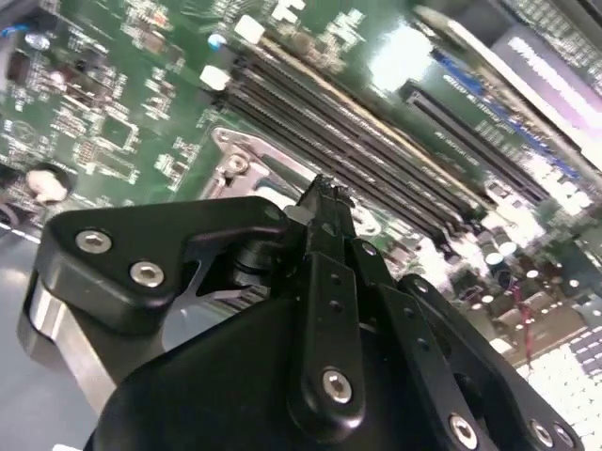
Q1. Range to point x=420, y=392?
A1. Its depth is about 6.9 cm.

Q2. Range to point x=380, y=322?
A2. Its depth is about 9.2 cm.

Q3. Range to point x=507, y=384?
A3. Its depth is about 8.6 cm.

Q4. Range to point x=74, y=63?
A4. Its depth is about 16.4 cm.

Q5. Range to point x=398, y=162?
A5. Its depth is about 18.3 cm.

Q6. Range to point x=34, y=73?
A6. Its depth is about 16.9 cm.

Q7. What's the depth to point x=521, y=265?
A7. Approximately 21.4 cm.

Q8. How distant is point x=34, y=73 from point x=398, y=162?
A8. 17.5 cm

